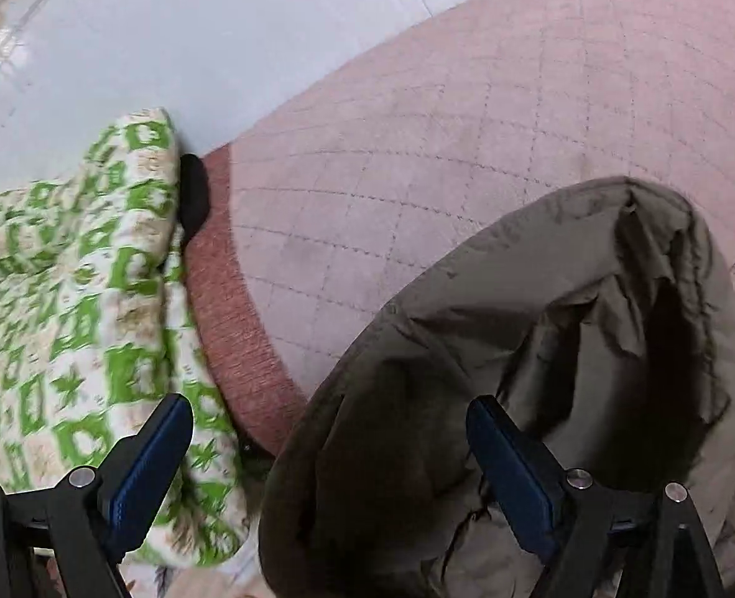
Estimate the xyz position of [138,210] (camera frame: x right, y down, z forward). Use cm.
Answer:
(-16.5, -6.4, 23.7)

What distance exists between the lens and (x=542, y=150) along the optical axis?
0.20 metres

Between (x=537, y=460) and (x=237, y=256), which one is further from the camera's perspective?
(x=237, y=256)

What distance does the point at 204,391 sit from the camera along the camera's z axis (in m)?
0.23

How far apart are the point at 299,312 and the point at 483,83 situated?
7.80 inches

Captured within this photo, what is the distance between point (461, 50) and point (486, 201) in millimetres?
140

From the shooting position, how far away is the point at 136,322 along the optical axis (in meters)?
0.20

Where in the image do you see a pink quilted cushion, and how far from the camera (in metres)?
[491,124], 0.211 metres

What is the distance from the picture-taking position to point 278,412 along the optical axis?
0.25m

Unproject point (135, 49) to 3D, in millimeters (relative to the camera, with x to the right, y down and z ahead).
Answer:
(-231, -258, 275)

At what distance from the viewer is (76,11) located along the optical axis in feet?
0.72

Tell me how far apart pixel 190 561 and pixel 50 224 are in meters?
0.33

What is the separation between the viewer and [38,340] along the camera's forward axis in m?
0.18

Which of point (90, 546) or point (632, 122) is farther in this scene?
point (632, 122)

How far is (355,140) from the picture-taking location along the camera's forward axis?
247 millimetres

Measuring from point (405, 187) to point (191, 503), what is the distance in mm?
231

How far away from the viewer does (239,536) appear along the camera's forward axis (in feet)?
0.67

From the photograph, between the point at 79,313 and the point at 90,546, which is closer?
the point at 90,546
